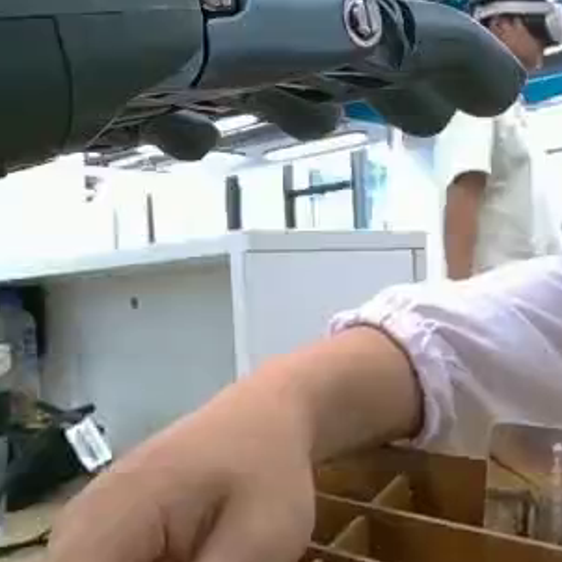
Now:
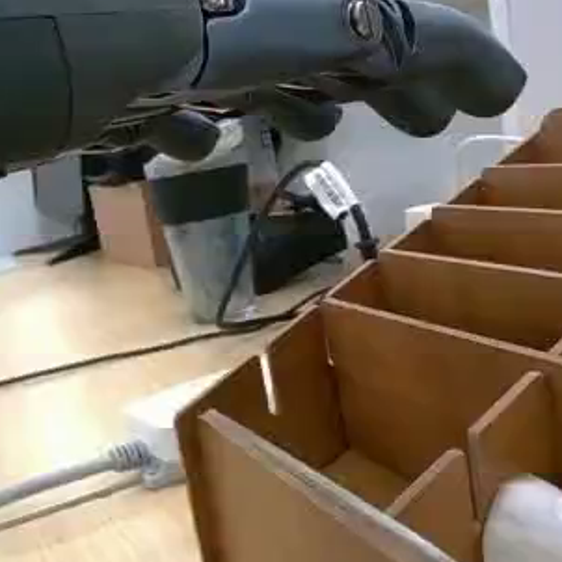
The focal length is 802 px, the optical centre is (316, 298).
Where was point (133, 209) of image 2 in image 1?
out of view
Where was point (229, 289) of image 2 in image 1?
out of view
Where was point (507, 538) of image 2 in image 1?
out of view
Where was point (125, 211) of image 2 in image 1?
out of view
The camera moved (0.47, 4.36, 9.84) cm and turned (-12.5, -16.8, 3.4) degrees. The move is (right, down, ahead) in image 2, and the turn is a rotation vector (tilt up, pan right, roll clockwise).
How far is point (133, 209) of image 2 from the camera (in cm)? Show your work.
Same point in image 1: out of view, so can't triangulate
Estimated depth ~ 110.3 cm
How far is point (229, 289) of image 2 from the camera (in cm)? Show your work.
Same point in image 1: out of view, so can't triangulate
Estimated depth ~ 66.7 cm
